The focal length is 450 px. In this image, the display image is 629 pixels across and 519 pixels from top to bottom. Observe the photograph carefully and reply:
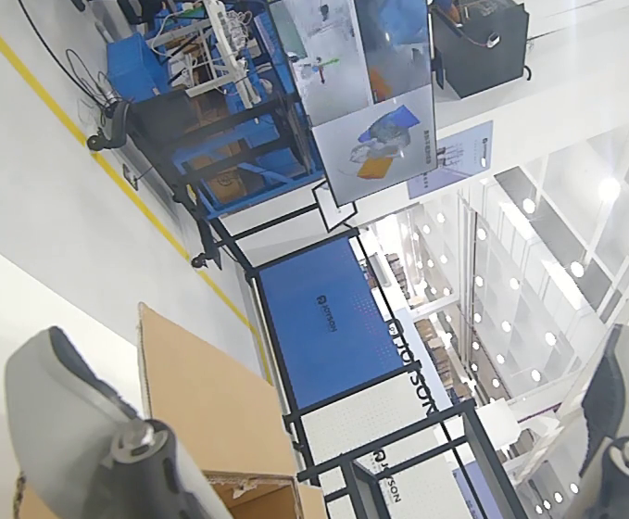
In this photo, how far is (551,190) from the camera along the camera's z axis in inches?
243.53

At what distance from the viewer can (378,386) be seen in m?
3.418

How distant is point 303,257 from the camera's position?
4.306 m

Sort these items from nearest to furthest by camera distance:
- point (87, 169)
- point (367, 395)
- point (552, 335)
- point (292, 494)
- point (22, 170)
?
point (292, 494) < point (22, 170) < point (87, 169) < point (367, 395) < point (552, 335)

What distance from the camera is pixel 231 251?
160.05 inches

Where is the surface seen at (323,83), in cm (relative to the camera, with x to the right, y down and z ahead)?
(5.9, -98.3, 263.4)

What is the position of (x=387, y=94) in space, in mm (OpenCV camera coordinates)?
(442, -996, 2752)

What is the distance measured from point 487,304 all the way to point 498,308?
0.187 m

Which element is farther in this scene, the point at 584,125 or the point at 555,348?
the point at 555,348

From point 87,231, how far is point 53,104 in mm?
641

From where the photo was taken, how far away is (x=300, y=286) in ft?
13.546

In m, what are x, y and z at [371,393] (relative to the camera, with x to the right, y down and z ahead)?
(0.434, 1.053, 3.408)

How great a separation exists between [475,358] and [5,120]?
21.073ft

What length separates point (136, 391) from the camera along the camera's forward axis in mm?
608

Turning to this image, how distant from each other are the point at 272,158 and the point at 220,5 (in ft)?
3.299

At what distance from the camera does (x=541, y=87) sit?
11.943 feet

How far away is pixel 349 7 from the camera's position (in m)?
2.398

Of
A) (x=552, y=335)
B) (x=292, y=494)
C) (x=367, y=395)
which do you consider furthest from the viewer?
(x=552, y=335)

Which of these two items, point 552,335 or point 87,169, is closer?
point 87,169

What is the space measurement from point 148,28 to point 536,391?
267.00 inches

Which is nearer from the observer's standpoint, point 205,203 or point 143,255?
point 143,255

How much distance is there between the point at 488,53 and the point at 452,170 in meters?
1.007

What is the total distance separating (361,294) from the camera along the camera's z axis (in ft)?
12.846
